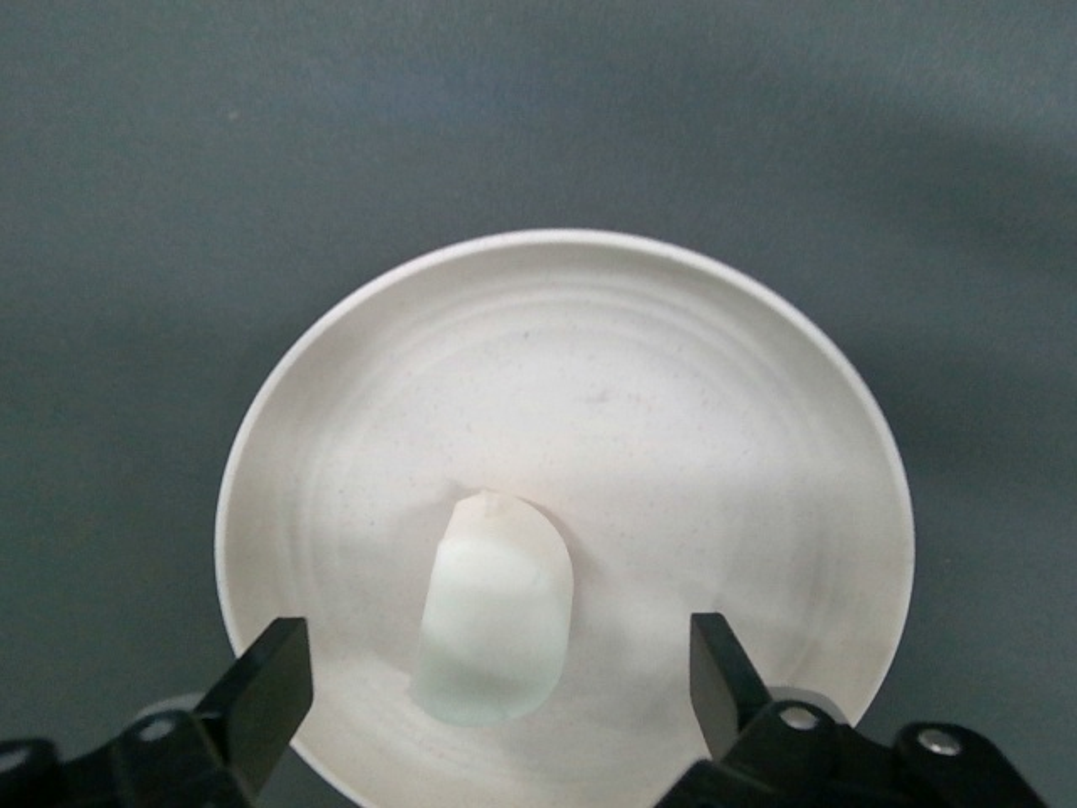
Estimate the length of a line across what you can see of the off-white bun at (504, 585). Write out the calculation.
Physical span ~ 6.6 cm
Edges: (474, 725), (522, 503)
Span in the image = sqrt((522 - 474)**2 + (725 - 503)**2) = 227 px
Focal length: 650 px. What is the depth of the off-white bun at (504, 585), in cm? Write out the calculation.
Depth = focal length * physical span / span in the image = 650 * 6.6 / 227 = 18.9 cm
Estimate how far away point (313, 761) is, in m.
0.195
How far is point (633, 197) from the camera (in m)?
0.186
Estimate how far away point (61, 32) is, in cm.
18.0
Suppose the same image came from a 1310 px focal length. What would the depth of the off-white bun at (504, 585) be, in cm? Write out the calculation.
Depth = focal length * physical span / span in the image = 1310 * 6.6 / 227 = 38.1 cm
